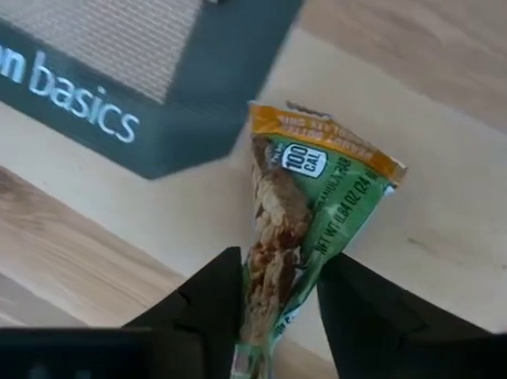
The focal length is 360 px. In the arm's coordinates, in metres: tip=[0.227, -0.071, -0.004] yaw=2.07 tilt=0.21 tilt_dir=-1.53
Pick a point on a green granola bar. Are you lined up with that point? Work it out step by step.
Green granola bar: pixel (307, 203)
Going straight down, the gripper lands at: (282, 263)
Offset right in the image ≈ 0.007 m
Offset up in the image ≈ 0.022 m
Image right, in the arm's axes = (cos(yaw), sin(yaw)) = (cos(2.07), sin(2.07)) = (-0.479, 0.878)
Image up, in the arm's axes = (-sin(yaw), cos(yaw)) = (-0.878, -0.479)
Move = offset right * image right + offset up * image up = 0.007 * (-0.479, 0.878) + 0.022 * (-0.878, -0.479) = (-0.023, -0.004) m
Goal = tip + move = (0.227, -0.071) + (-0.023, -0.004) = (0.204, -0.075) m
Length of the move = sqrt((-0.023)^2 + (-0.004)^2) = 0.023 m
Lined up (within 0.02 m)? 0.023 >= 0.02, so no
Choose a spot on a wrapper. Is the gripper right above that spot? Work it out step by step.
Wrapper: pixel (273, 280)
Going straight down, the gripper lands at: (282, 263)
Offset right in the image ≈ 0.000 m
Offset up in the image ≈ 0.002 m
Image right, in the arm's axes = (cos(yaw), sin(yaw)) = (cos(2.07), sin(2.07)) = (-0.479, 0.878)
Image up, in the arm's axes = (-sin(yaw), cos(yaw)) = (-0.878, -0.479)
Move = offset right * image right + offset up * image up = 0.000 * (-0.479, 0.878) + 0.002 * (-0.878, -0.479) = (-0.002, -0.001) m
Goal = tip + move = (0.227, -0.071) + (-0.002, -0.001) = (0.225, -0.072) m
Length of the move = sqrt((-0.002)^2 + (-0.001)^2) = 0.002 m
Lined up (within 0.02 m)? 0.002 < 0.02, so yes
